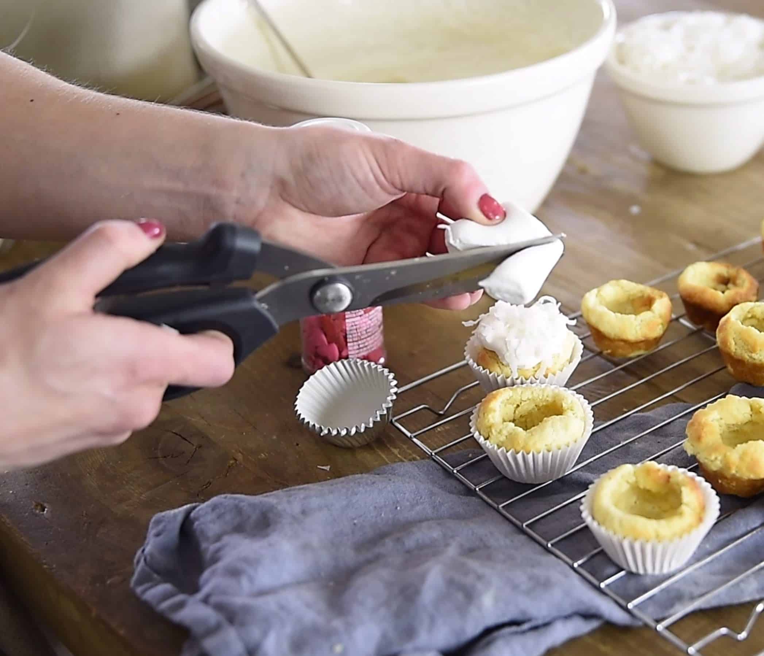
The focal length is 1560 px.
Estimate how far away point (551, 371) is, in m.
0.699
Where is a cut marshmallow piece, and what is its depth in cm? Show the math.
Position in the image: (515, 266)
Edges: (457, 220), (547, 277)
Size in the image = √((547 - 457)² + (277 - 220)²) = 107 px
Real size ≈ 4.3 cm
Depth = focal length · real size / size in the image = 1560 · 4.3 / 107 = 62.7 cm
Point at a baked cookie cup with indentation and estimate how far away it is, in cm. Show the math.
Position in the image: (649, 514)
Edges: (582, 514), (718, 516)
Size in the image = √((718 - 582)² + (516 - 514)²) = 136 px
Real size ≈ 5.2 cm
Depth = focal length · real size / size in the image = 1560 · 5.2 / 136 = 59.6 cm
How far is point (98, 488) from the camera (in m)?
0.670
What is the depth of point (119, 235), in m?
0.558
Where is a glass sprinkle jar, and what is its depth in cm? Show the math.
Position in the image: (340, 324)
Edges: (338, 120), (343, 358)
Size in the image = √((343 - 338)² + (358 - 120)²) = 238 px
Real size ≈ 11.2 cm
Depth = focal length · real size / size in the image = 1560 · 11.2 / 238 = 73.4 cm
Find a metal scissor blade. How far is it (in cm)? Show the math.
Position in the image: (393, 280)
Edges: (262, 303), (562, 236)
Size in the image = √((562 - 262)² + (303 - 236)²) = 307 px
Real size ≈ 12.1 cm
Depth = focal length · real size / size in the image = 1560 · 12.1 / 307 = 61.5 cm
